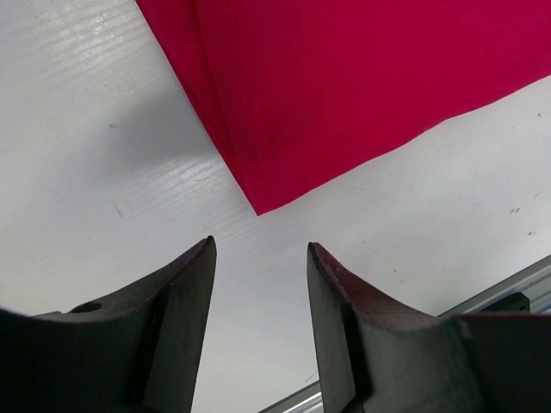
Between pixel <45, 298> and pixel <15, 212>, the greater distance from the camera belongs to pixel <45, 298>.
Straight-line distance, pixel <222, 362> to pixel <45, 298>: 0.15m.
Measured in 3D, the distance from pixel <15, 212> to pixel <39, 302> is 0.07m.
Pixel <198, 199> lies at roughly 0.21m from the camera.
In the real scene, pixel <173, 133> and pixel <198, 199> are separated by 0.04m, point to point.
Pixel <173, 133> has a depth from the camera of 0.19m.
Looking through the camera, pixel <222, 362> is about 0.29m away.
